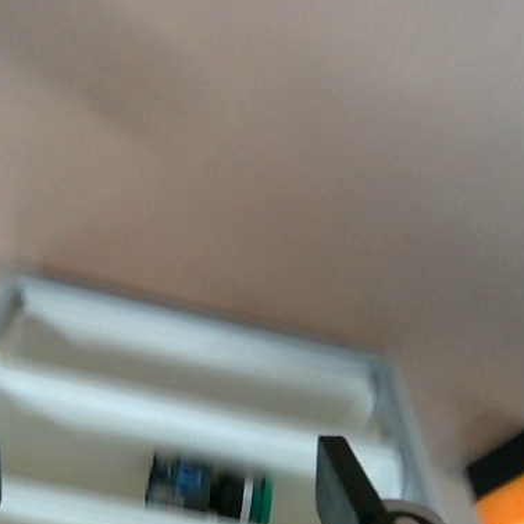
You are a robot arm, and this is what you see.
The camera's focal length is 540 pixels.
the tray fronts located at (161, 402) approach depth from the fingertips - 6 inches
